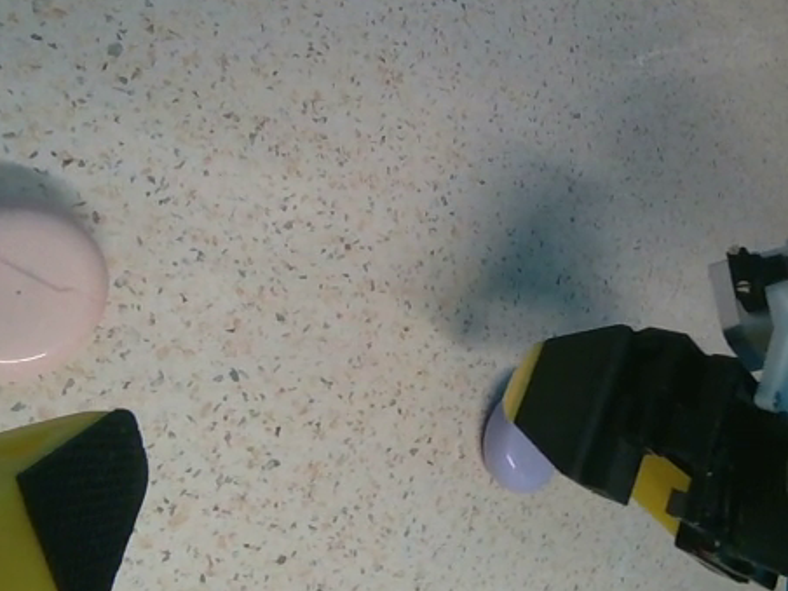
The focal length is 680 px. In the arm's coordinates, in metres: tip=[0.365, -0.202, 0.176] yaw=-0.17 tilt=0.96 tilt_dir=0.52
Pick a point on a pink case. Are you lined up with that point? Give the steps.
Pink case: pixel (0, 292)
Spot straight below the gripper: (90, 344)
Error right in the image: about -0.023 m
Error up in the image: about 0.016 m
Image right, in the arm's axes = (cos(yaw), sin(yaw)) = (cos(-0.17), sin(-0.17)) = (0.986, -0.169)
Image up, in the arm's axes = (-sin(yaw), cos(yaw)) = (0.169, 0.986)
Move = error right * image right + error up * image up = -0.023 * (0.986, -0.169) + 0.016 * (0.169, 0.986) = (-0.020, 0.020) m
New position = tip + move = (0.365, -0.202) + (-0.020, 0.020) = (0.345, -0.182) m
Length of the move = sqrt((-0.020)^2 + 0.020^2) = 0.028 m
Lined up (within 0.02 m)? 0.028 >= 0.02, so no
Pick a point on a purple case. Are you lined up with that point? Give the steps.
Purple case: pixel (509, 448)
Spot straight below the gripper: (90, 344)
Error right in the image: about 0.199 m
Error up in the image: about -0.070 m
Image right, in the arm's axes = (cos(yaw), sin(yaw)) = (cos(-0.17), sin(-0.17)) = (0.986, -0.169)
Image up, in the arm's axes = (-sin(yaw), cos(yaw)) = (0.169, 0.986)
Move = error right * image right + error up * image up = 0.199 * (0.986, -0.169) + (-0.070) * (0.169, 0.986) = (0.184, -0.103) m
New position = tip + move = (0.365, -0.202) + (0.184, -0.103) = (0.549, -0.305) m
Length of the move = sqrt(0.184^2 + (-0.103)^2) = 0.211 m
Lined up (within 0.02 m)? 0.211 >= 0.02, so no
